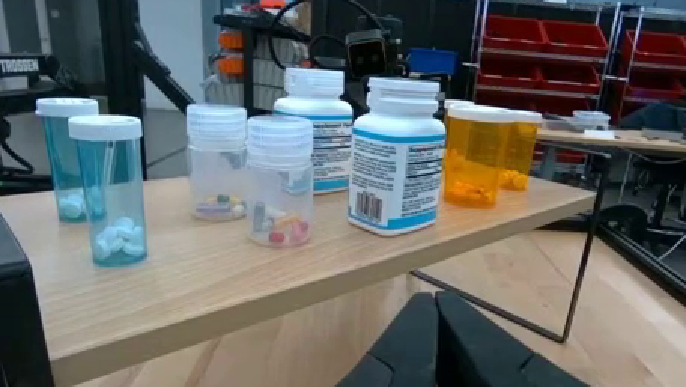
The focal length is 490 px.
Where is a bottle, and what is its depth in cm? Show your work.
Location: (397, 134)
Endpoints: (392, 234), (402, 79)
Size in pixels = √((402 - 392)² + (234 - 79)²) = 155 px
True size ≈ 8.1 cm
Depth = focal length × true size / size in pixels = 490 × 8.1 / 155 = 25.6 cm
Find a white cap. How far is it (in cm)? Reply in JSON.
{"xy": [89, 127], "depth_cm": 18.7}
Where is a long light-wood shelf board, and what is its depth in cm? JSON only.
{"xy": [212, 283], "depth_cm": 19.5}
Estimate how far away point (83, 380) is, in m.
0.15
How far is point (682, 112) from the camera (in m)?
3.11
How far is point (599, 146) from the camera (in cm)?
249.7
